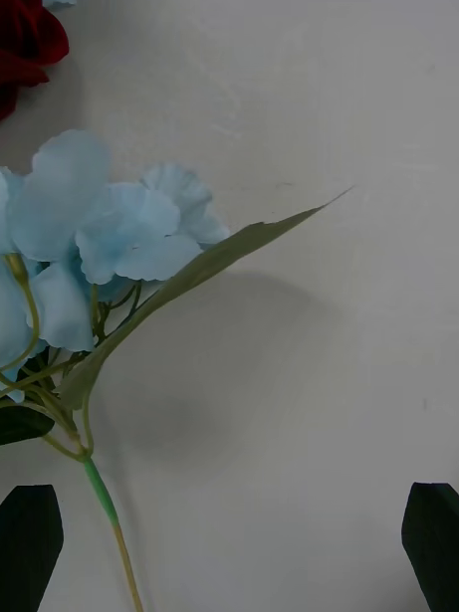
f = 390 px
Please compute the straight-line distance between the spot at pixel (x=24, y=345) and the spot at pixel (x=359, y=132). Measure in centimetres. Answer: 15.7 cm
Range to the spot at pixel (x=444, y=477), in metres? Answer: 0.170 m
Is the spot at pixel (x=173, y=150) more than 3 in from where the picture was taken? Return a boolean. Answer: true
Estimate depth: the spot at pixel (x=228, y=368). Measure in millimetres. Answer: 173 mm
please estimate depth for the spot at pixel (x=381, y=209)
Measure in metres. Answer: 0.170 m
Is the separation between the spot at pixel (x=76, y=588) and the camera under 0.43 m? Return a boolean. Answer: true
